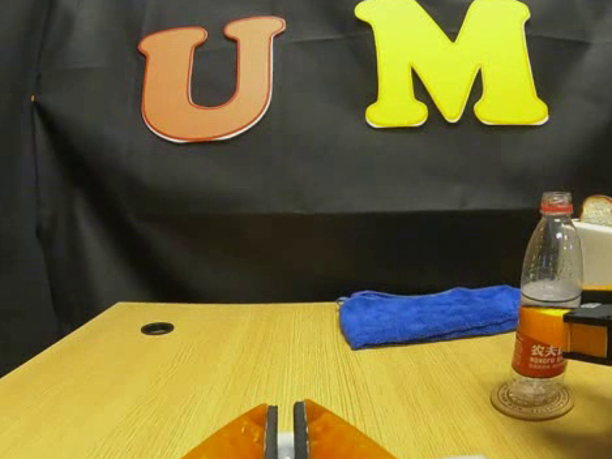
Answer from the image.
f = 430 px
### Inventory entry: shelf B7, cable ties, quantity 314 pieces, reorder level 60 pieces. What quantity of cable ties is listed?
314 pieces

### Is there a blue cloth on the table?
Yes

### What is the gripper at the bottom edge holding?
Nothing

### Please report the distance between the lens and point <402, 267>.
68.6cm

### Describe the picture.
A wooden table holds a blue cloth and a clear plastic bottle on a round coaster, with a large orange U and yellow M on the black backdrop behind it and gripper fingers at the bottom edge.

